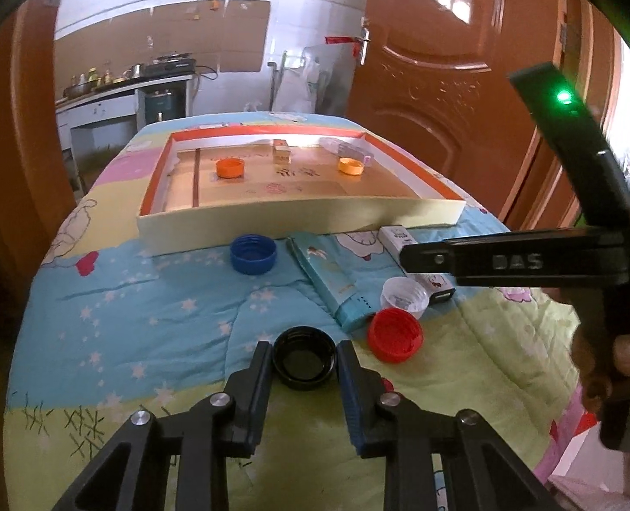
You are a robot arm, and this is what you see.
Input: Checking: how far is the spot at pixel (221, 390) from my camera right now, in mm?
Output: 105 mm.
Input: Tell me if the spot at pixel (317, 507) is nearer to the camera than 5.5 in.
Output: Yes.
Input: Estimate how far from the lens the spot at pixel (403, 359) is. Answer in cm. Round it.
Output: I'd estimate 13 cm.
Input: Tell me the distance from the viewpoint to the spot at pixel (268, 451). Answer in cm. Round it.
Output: Depth: 9 cm.
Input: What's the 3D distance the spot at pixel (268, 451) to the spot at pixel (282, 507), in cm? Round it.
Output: Somewhere around 3 cm.
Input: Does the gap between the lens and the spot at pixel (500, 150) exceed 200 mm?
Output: Yes.
